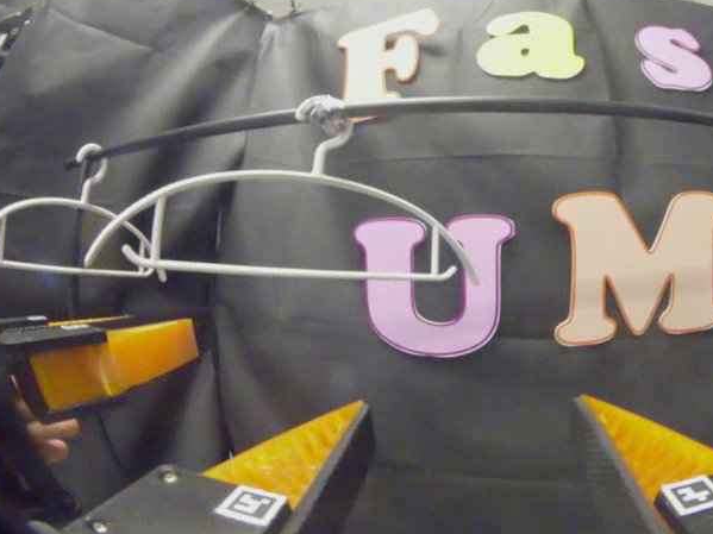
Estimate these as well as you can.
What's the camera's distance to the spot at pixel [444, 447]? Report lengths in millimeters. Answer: The spot at pixel [444, 447] has a depth from the camera of 640 millimeters.
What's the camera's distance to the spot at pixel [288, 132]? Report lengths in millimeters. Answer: The spot at pixel [288, 132] has a depth from the camera of 821 millimeters.
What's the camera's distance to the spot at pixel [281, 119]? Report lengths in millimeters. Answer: The spot at pixel [281, 119] has a depth from the camera of 360 millimeters.
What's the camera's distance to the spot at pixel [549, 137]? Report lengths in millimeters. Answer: The spot at pixel [549, 137] has a depth from the camera of 612 millimeters.
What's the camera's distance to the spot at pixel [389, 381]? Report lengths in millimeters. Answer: The spot at pixel [389, 381] has a depth from the camera of 702 millimeters.
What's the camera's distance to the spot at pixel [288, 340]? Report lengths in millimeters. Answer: The spot at pixel [288, 340] has a depth from the camera of 739 millimeters.
